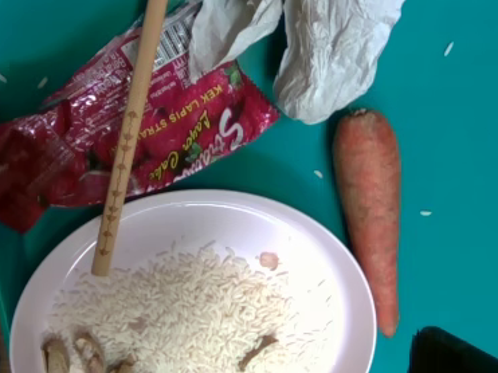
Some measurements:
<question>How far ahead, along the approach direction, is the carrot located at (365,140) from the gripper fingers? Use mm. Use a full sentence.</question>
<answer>Along the tool axis, the carrot located at (365,140) sits beyond the tool tip by 109 mm.</answer>
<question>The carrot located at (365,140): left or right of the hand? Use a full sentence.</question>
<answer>To bring the tool in line with the carrot located at (365,140), nudge it right.</answer>
